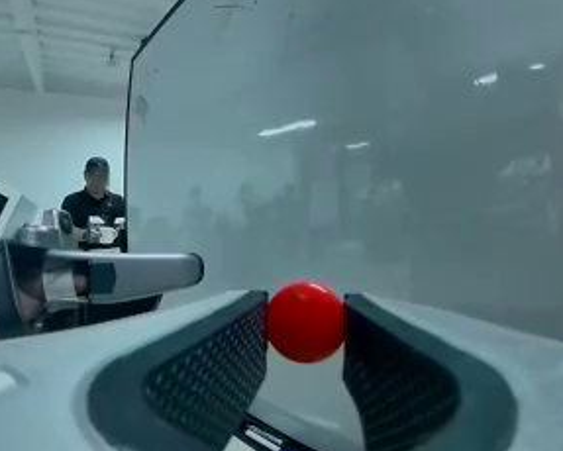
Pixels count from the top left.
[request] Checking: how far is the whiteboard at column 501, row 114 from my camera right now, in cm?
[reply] Close to 19 centimeters.
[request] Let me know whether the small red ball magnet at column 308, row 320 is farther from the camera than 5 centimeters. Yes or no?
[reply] Yes
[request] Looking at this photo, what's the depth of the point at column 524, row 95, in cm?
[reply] Close to 18 centimeters.
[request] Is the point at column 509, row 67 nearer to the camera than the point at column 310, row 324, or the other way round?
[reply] The point at column 310, row 324 is nearer the lens.
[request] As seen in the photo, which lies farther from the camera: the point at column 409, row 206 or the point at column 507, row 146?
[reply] That's the point at column 409, row 206.
